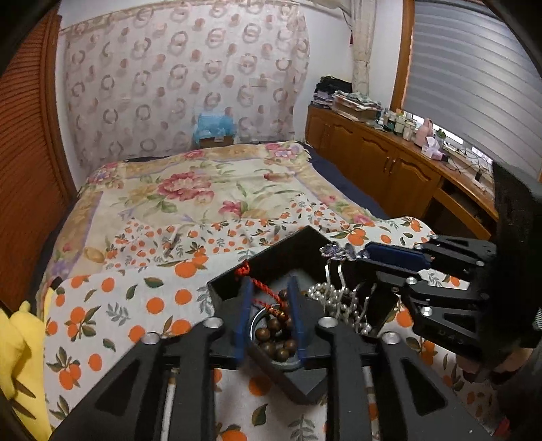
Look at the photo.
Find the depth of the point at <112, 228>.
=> Approx. 62.3 cm.
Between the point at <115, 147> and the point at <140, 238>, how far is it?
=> Approx. 149.3 cm.
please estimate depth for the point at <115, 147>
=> Approx. 139.0 cm.
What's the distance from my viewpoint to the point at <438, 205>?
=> Approx. 106.0 cm.
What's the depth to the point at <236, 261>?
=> Approx. 25.0 cm.
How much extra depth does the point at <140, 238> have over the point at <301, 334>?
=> Approx. 50.9 cm.
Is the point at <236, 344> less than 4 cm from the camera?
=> No.
